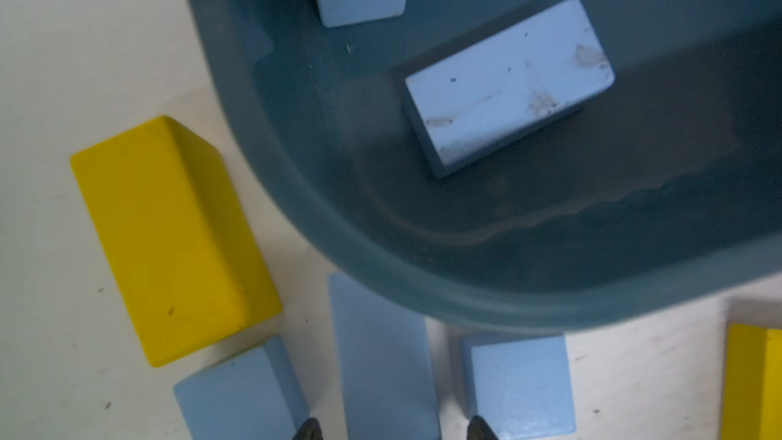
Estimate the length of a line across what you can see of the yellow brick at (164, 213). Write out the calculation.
True span ≈ 5.7 cm
Edge pixels: (130, 130), (218, 339)
Apparent span = sqrt((218 - 130)^2 + (339 - 130)^2) = 227 px
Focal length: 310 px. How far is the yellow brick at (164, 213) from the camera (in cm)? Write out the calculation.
Distance from the camera = focal length * true span / apparent span = 310 * 5.7 / 227 = 7.8 cm
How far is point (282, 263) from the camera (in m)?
0.11
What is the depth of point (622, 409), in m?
0.11
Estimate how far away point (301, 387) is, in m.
0.11
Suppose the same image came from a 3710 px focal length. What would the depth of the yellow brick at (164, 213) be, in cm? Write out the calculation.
Distance from the camera = focal length * true span / apparent span = 3710 * 5.7 / 227 = 93.2 cm
